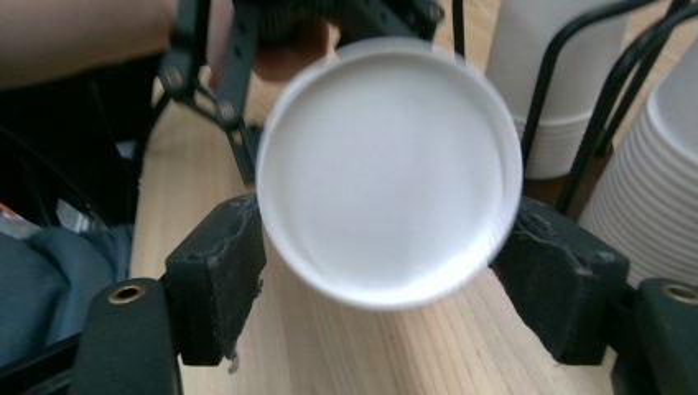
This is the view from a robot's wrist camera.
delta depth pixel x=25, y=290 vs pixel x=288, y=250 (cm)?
15.9 centimeters
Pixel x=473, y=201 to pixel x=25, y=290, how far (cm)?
29.4 centimeters
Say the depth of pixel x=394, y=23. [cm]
15.6 centimeters
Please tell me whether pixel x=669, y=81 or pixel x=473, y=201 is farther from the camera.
Pixel x=669, y=81
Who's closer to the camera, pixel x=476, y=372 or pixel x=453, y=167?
Pixel x=453, y=167
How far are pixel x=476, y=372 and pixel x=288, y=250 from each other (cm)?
16.2 centimeters
